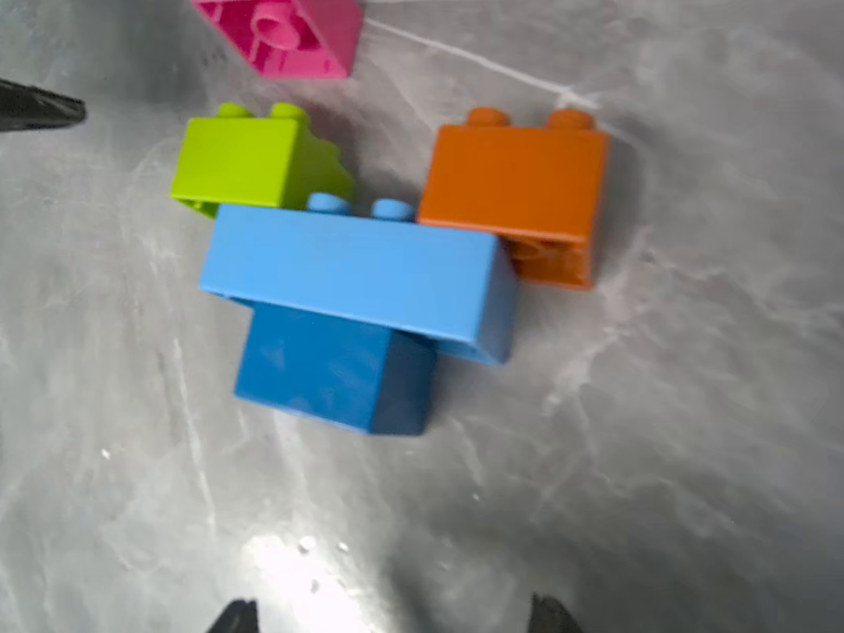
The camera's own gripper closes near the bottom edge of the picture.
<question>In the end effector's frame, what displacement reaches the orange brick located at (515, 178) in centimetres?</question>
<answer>I'd say 2.3 cm right, 6.9 cm up and 3.1 cm forward.</answer>
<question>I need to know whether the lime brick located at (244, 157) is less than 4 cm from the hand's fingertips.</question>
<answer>No.</answer>
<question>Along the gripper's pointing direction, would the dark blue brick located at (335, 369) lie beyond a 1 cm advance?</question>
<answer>Yes.</answer>
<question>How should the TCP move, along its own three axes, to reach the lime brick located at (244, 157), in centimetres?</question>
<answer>Using the gripper's own axes, the move from the fingertips to the lime brick located at (244, 157) is 3.0 cm left, 6.8 cm up and 5.4 cm forward.</answer>
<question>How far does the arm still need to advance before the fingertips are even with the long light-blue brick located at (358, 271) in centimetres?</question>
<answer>3.0 cm or so.</answer>
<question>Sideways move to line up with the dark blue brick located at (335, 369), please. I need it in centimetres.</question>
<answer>I'd say 0.9 cm left.</answer>
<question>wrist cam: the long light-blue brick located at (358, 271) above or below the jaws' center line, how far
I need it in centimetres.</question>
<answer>5.3 cm up in the tool frame.</answer>
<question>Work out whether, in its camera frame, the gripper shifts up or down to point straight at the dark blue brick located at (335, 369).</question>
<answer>Looks like up.</answer>
